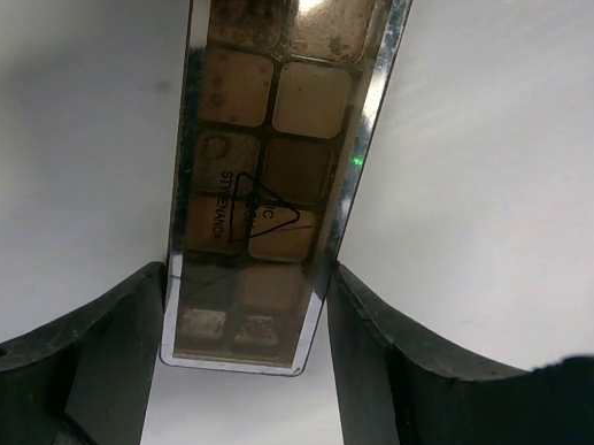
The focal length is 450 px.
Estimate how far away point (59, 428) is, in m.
0.072
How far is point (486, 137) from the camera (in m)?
0.130
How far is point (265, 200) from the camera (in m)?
0.129
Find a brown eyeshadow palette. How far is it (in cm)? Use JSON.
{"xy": [290, 63], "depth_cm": 11.2}
